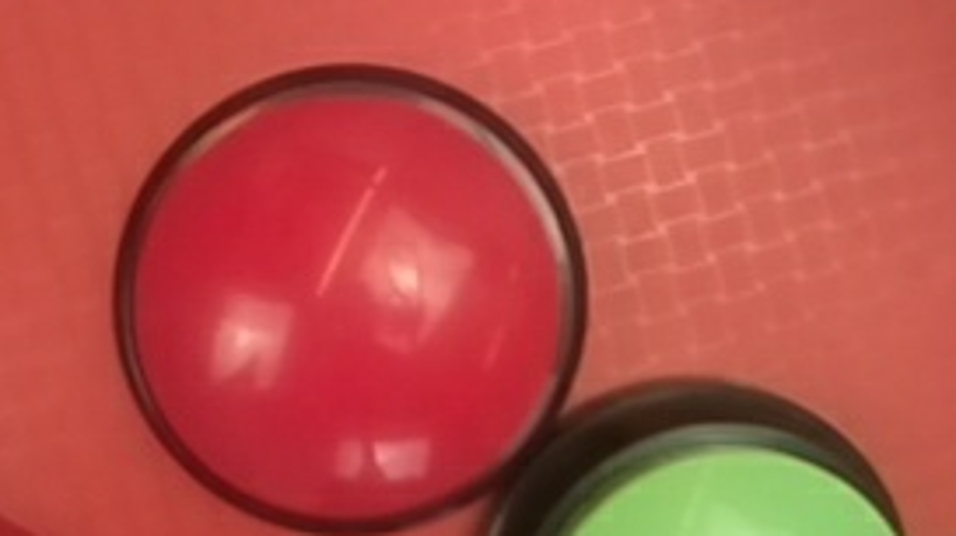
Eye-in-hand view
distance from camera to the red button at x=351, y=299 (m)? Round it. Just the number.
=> 0.19
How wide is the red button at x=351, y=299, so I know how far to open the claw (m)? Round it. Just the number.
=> 0.08
